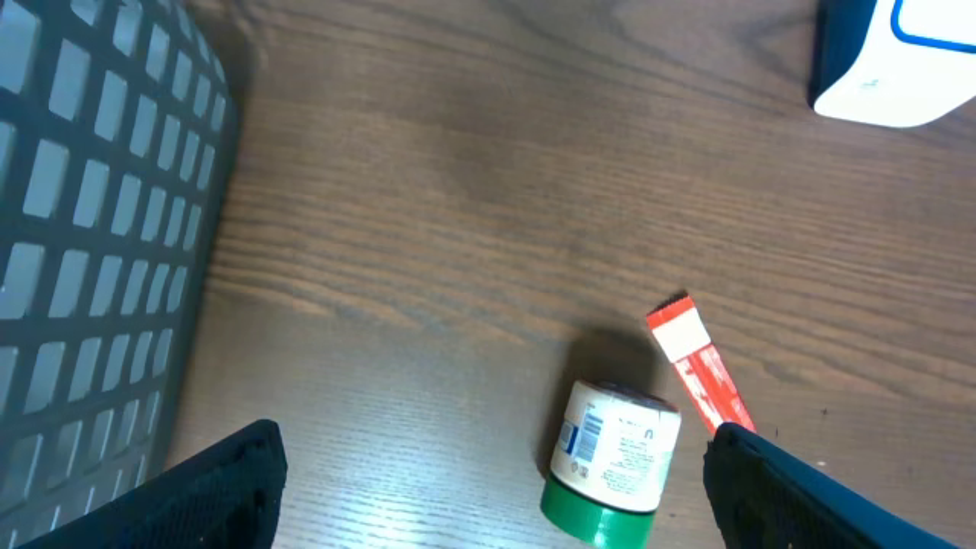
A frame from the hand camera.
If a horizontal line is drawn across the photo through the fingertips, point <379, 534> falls below it.
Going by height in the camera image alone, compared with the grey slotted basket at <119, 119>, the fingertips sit lower.
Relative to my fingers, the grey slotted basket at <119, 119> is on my left.
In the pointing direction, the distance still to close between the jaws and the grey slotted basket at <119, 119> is 14 centimeters.
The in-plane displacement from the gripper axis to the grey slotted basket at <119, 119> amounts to 15 centimeters left and 4 centimeters up.
